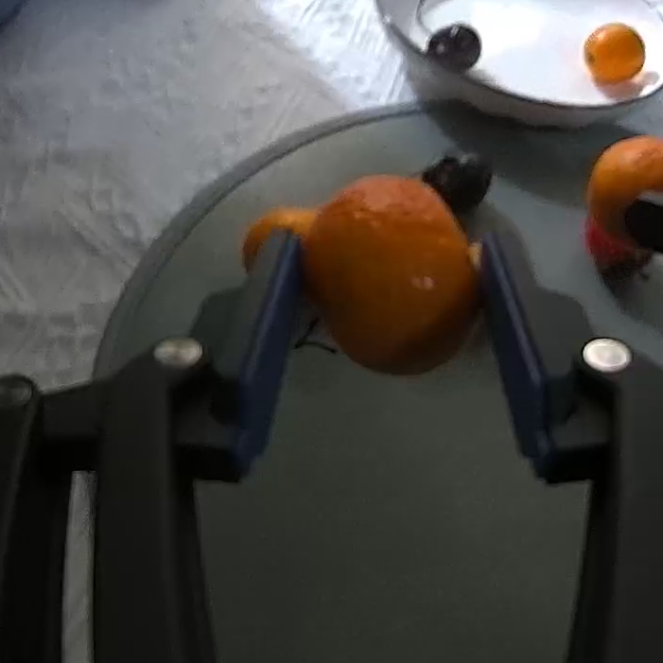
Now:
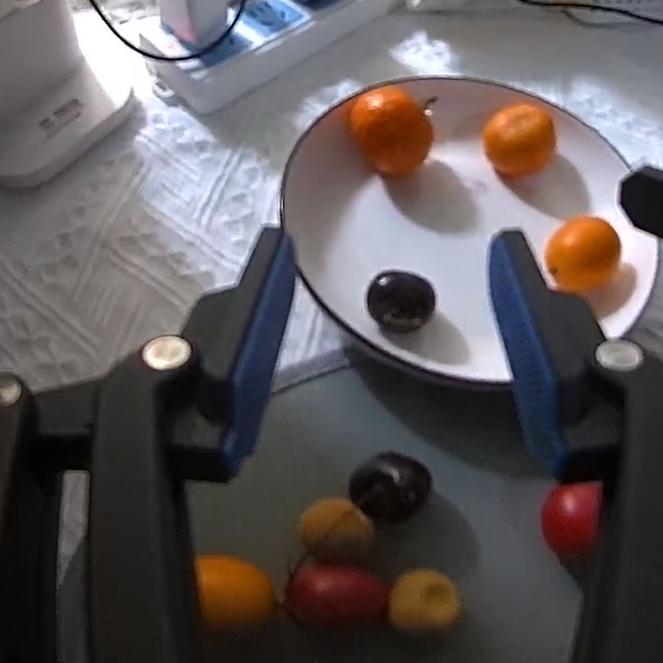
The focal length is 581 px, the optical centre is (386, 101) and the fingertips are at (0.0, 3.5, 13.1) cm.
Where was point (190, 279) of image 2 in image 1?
[292, 51]
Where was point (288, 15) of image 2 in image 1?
out of view
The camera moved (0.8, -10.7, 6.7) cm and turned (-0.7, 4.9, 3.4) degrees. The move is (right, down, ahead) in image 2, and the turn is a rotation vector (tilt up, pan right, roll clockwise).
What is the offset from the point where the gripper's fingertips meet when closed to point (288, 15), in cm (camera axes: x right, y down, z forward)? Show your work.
In image 1: out of view, so can't triangulate
Depth by eye ≈ 35.2 cm
Right of the camera = (x - centre x) * depth / focal length = (288 - 386) * 35.2 / 581 = -5.9 cm
Down from the camera = (y - centre y) * depth / focal length = (15 - 101) * 35.2 / 581 = -5.2 cm
From the fingertips = (right, down, depth) - fingertips = (-5.9, -5.2, 35.2) - (0.0, 3.5, 13.1) = (-5.9, -8.7, 22.1) cm
Between the fingers? no
